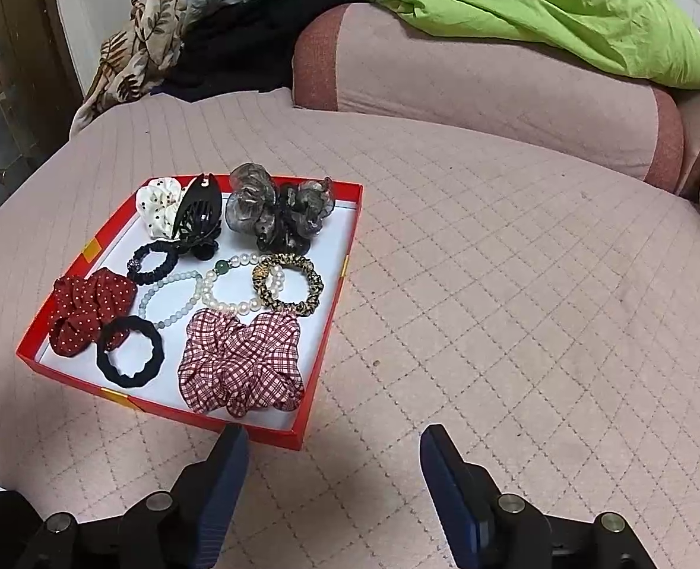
**Question:** Let me know the depth of the red-rimmed tray @ x=317, y=366.
**Answer:** 24.0 centimetres

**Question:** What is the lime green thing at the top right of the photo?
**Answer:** A piece of fabric

**Question:** I'm wondering how far the quilted bed @ x=519, y=283 is from the red-rimmed tray @ x=317, y=366.
**Answer:** 20.6 centimetres

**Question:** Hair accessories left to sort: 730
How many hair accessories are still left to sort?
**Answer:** 730 hair accessories

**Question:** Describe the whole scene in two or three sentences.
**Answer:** A shallow red and white box holding scrunchies, hair ties, hair clips and beaded bracelets sits on a pale pink quilted surface. Behind it are a padded bolster and some heaped fabrics, including a bright green one. Two dark gripper jaws reach in from the bottom of the view.

**Question:** So how far away from us is the spot at pixel x=387, y=351 in this picture?
**Answer:** 26.3 centimetres

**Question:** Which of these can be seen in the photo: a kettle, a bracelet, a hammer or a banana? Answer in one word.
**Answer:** Bracelet

